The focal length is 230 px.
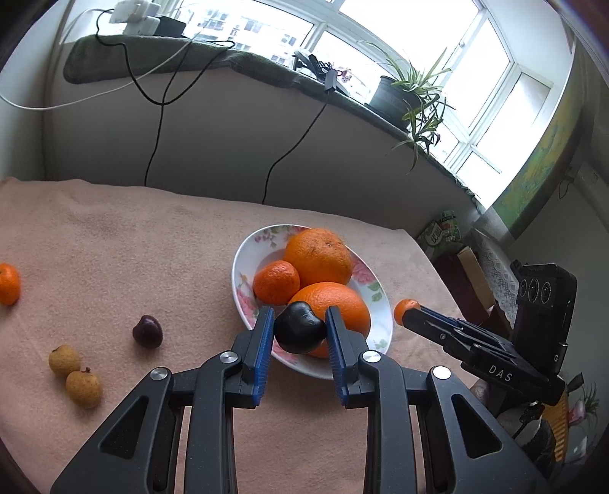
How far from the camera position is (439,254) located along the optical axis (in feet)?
2.627

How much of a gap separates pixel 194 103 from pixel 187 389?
38.4 centimetres

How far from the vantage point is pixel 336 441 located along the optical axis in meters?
0.144

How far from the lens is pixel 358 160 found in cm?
49.1

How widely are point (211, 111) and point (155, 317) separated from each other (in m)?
0.321

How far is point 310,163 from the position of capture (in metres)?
0.456

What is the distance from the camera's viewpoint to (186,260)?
0.208m

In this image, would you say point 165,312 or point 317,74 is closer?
point 165,312

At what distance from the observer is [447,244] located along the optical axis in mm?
763

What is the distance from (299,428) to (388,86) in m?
0.671

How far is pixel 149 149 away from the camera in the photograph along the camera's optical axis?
1.012 ft

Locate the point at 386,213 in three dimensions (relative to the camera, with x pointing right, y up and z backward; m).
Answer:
(0.263, 0.120, -0.670)

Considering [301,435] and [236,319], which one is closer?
[301,435]

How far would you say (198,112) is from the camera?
0.990 feet

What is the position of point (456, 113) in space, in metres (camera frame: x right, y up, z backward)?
(1.205, 1.074, -1.251)

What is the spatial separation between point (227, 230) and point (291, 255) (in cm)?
9.2

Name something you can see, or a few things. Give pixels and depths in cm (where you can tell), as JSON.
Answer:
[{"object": "small mandarin", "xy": [7, 284]}, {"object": "dark cherry", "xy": [148, 331], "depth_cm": 13.3}, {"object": "kumquat", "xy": [404, 308], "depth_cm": 17.8}, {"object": "flowered plate", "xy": [243, 262], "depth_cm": 20.8}, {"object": "dark plum", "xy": [298, 332], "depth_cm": 10.9}, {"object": "pink cloth", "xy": [114, 243], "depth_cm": 17.6}]

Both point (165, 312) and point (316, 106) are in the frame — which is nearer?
point (165, 312)
